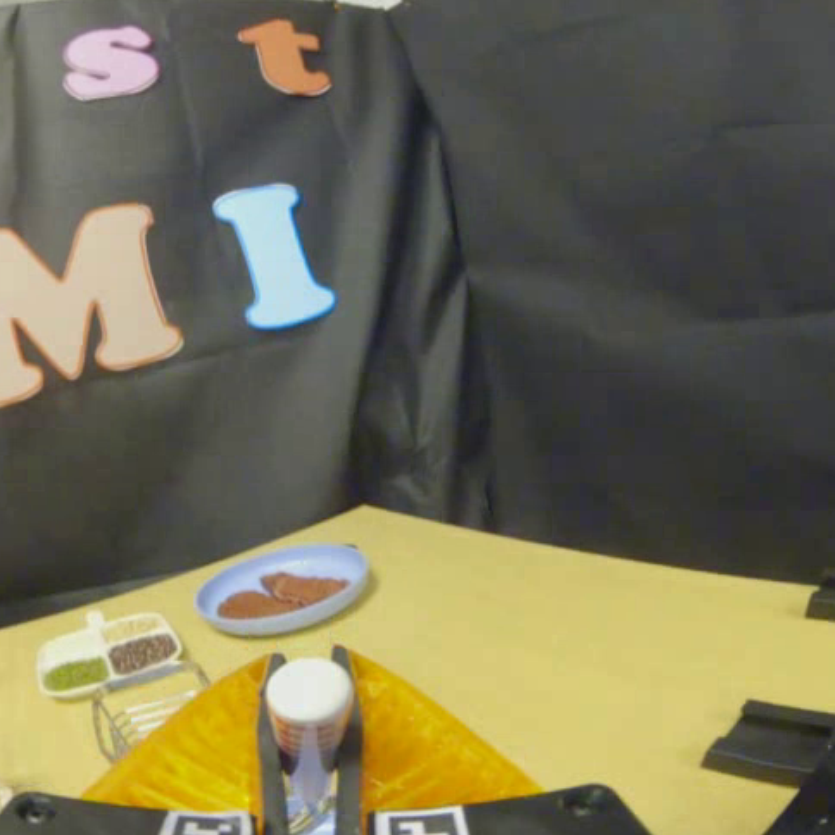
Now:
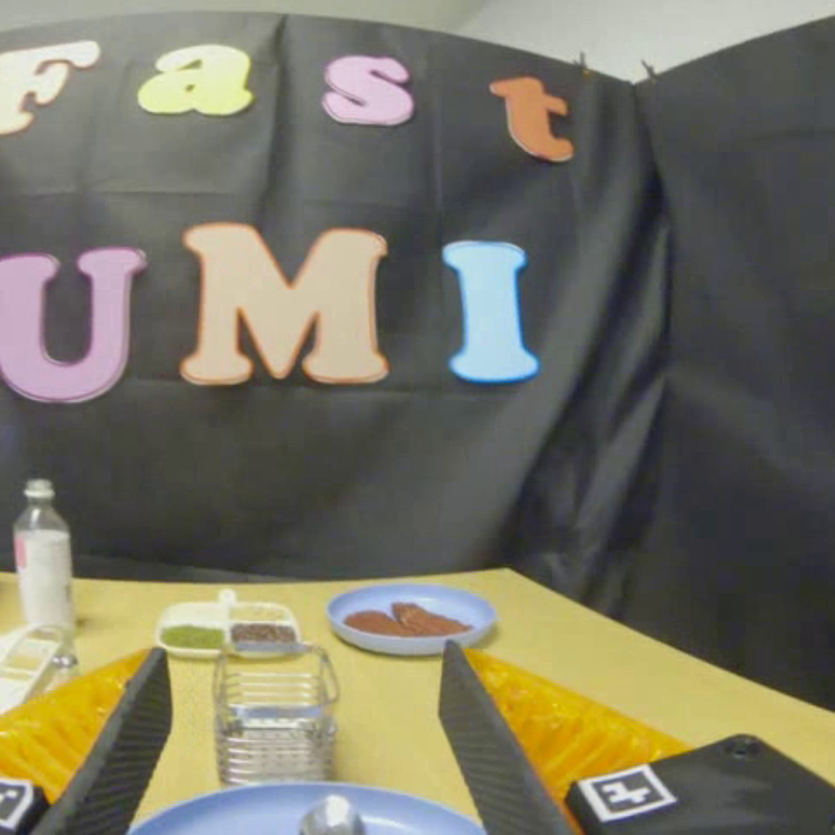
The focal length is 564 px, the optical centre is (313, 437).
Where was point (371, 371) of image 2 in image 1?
[167, 346]
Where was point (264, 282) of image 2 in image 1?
[33, 282]
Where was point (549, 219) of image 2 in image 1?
[316, 152]
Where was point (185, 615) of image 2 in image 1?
[60, 652]
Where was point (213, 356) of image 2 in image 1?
[0, 374]
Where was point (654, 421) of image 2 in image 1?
[466, 325]
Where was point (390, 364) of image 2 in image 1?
[185, 334]
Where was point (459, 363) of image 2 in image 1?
[255, 314]
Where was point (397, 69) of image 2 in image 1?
[138, 36]
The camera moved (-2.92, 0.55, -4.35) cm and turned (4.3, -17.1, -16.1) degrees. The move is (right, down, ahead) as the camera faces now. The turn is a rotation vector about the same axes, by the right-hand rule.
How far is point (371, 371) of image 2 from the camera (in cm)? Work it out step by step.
Same point in image 1: (167, 346)
Lens distortion: too large to triangulate
Depth by eye ≈ 97.4 cm
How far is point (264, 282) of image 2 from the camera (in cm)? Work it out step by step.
Same point in image 1: (33, 282)
Lens distortion: too large to triangulate
Depth by eye ≈ 94.3 cm
